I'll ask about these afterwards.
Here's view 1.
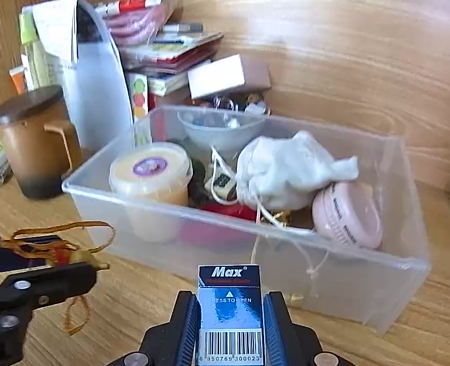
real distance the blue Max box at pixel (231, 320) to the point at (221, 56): 14 inches
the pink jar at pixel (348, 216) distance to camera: 8 inches
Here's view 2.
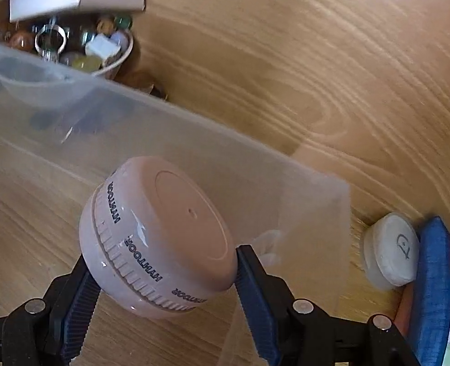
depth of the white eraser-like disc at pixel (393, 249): 8 inches
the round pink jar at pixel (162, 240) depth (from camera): 3 inches
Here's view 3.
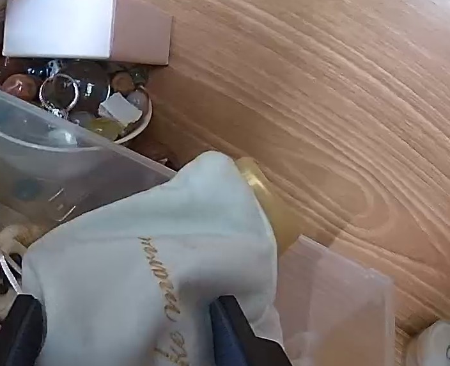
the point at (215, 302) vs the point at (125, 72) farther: The point at (125, 72)
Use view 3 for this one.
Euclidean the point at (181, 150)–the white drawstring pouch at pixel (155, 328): 7 inches
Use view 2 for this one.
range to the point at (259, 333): 3 inches
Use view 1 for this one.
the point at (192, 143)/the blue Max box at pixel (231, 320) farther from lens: The point at (192, 143)
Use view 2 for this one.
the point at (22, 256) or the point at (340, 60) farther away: The point at (340, 60)
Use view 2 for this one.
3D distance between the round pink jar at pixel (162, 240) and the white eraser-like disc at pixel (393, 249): 8 inches
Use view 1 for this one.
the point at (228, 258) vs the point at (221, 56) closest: The point at (228, 258)
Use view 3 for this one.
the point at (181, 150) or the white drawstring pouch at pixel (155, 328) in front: The white drawstring pouch at pixel (155, 328)
